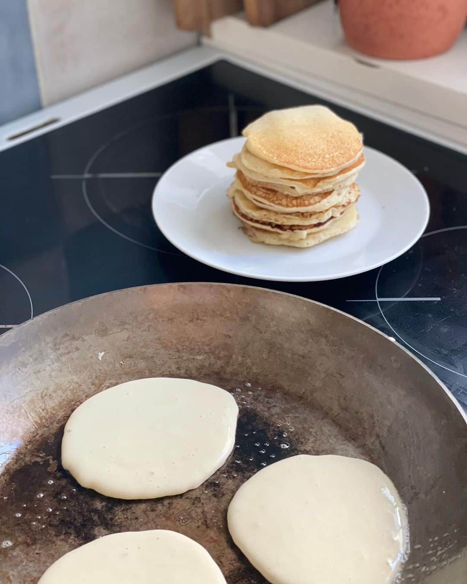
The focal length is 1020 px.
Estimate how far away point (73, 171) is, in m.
0.94
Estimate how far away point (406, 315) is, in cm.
77.4
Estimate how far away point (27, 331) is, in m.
0.73
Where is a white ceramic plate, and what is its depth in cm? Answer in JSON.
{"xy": [330, 259], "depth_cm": 79.3}
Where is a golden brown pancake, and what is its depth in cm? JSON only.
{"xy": [300, 183], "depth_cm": 77.0}
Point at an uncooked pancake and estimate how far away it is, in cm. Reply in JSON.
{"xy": [149, 437], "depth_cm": 70.9}
